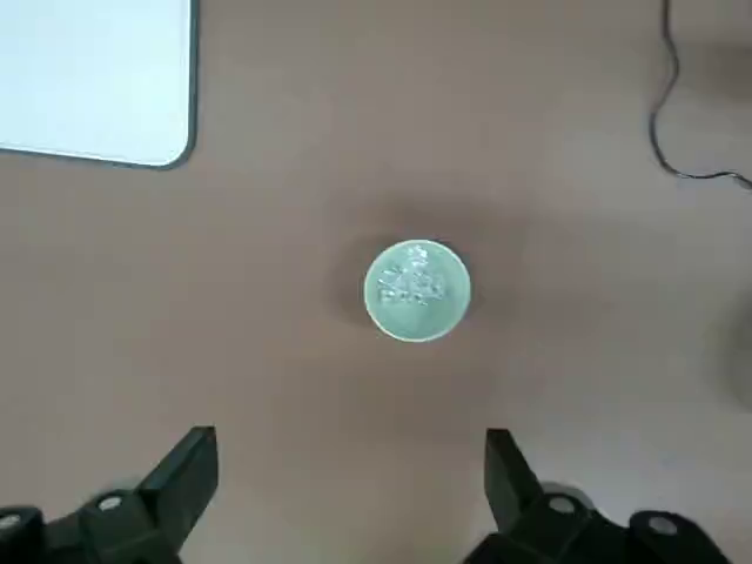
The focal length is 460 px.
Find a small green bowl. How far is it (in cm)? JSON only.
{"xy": [408, 322], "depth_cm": 56.1}
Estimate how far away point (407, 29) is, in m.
0.500
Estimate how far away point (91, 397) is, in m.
0.587
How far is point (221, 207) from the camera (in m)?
0.537
